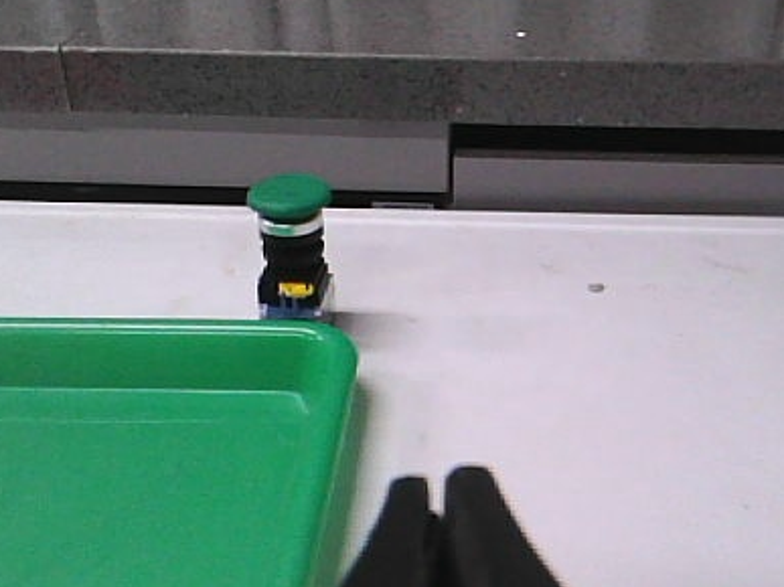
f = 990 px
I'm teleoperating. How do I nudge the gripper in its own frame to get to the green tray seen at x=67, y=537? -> left 5.4 in, down 5.7 in, forward 8.3 in
